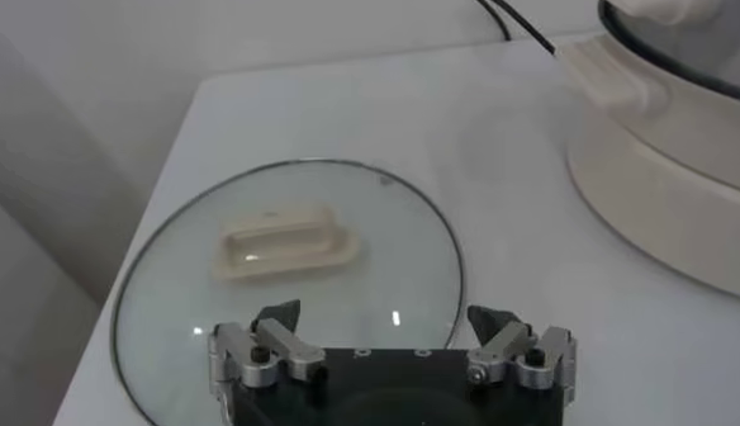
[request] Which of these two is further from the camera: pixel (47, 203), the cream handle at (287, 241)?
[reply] pixel (47, 203)
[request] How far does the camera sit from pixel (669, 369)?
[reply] approximately 0.275 m
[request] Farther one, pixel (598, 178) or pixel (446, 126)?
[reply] pixel (446, 126)
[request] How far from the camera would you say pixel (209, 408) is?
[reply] approximately 0.276 m
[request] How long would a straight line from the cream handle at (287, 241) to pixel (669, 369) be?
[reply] approximately 0.274 m
